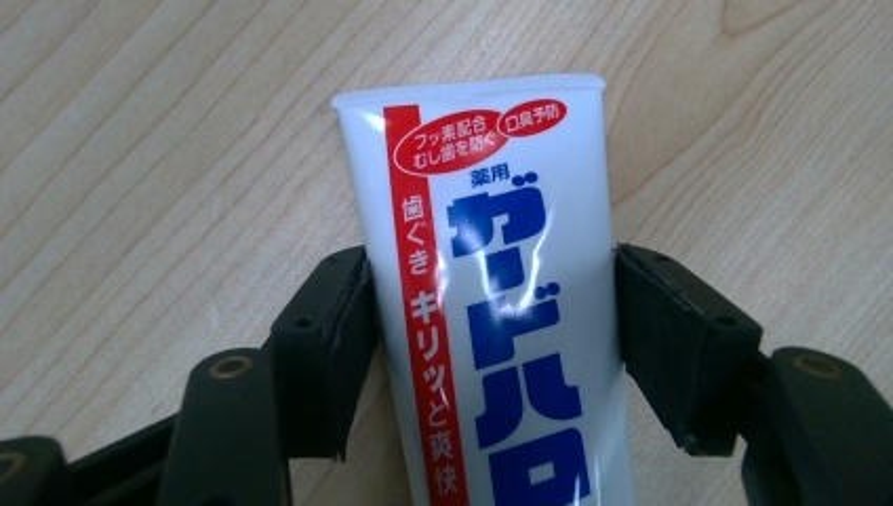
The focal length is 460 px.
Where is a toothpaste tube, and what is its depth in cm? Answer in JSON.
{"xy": [474, 154], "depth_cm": 9.3}
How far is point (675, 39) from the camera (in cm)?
11.1
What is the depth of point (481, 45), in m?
0.108
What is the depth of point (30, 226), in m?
0.103
